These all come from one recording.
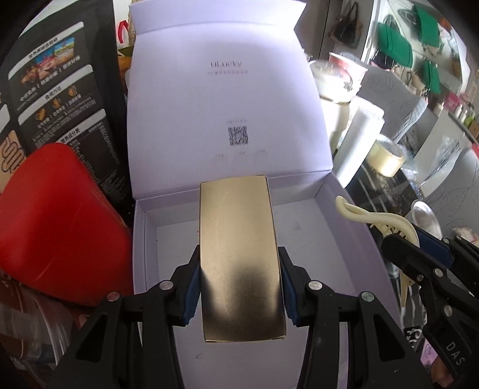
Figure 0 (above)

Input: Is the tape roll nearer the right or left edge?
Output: right
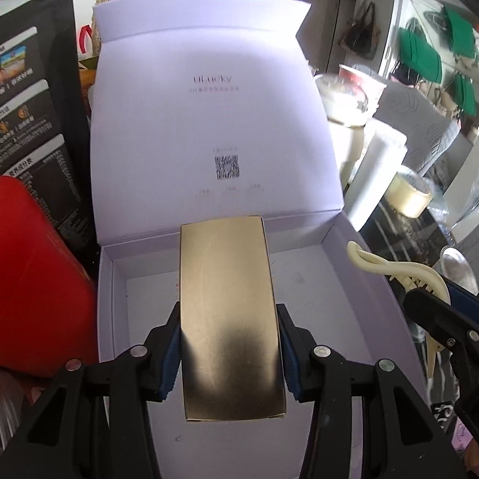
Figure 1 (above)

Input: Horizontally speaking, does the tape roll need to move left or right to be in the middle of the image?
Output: left
